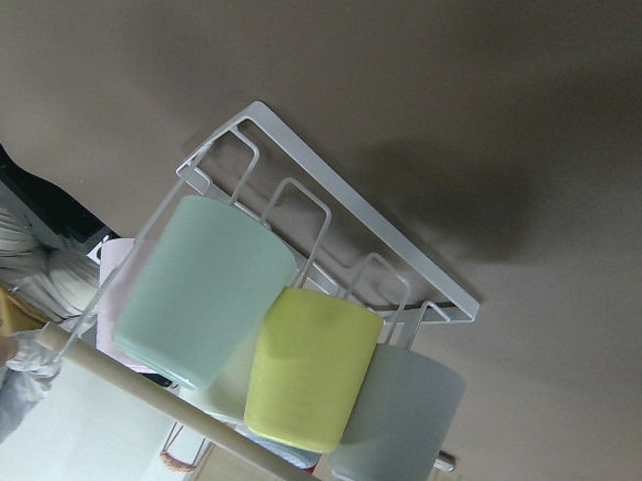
Is point (x=254, y=90) farther from the camera than point (x=14, y=323), or is it the other way around?
point (x=14, y=323)
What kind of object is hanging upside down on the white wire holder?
Cups
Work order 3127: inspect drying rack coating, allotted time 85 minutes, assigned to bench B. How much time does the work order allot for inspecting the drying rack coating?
The work order allots 85 minutes.
Given the green cup located at (x=203, y=292) and point (x=36, y=156), return the one farther from the camera.
point (x=36, y=156)
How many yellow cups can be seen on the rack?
There is one yellow cup.
How do point (x=531, y=326) and point (x=257, y=382) compare, which is closer to the camera?
point (x=257, y=382)
distance from camera to point (x=508, y=182)?
10.7 inches
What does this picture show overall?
It shows a tilted view of pastel cups turned upside down on a white wire rack, with a plain grey-brown surface beside it and some clutter in the background.
